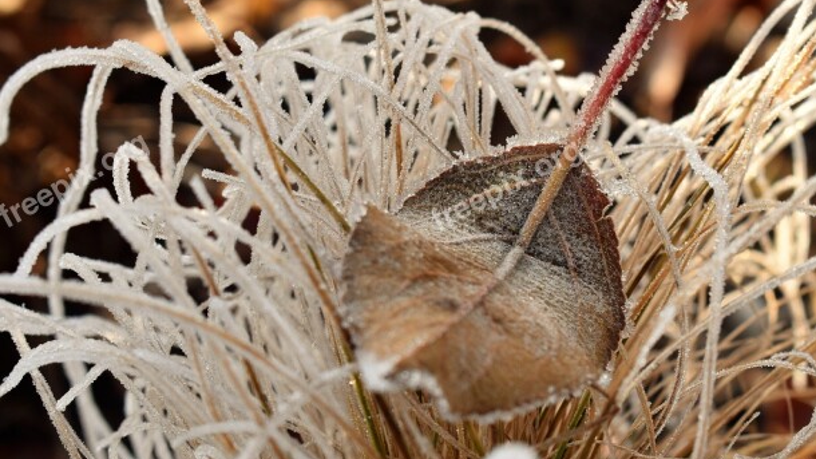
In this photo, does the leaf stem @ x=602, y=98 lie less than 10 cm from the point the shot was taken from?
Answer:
no
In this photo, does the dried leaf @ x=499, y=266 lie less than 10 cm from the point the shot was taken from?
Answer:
no
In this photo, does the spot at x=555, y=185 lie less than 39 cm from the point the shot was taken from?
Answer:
yes
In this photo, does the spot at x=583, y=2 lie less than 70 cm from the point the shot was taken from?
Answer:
yes
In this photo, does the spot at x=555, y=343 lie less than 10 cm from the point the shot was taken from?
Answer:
no
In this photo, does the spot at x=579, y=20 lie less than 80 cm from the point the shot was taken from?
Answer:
yes
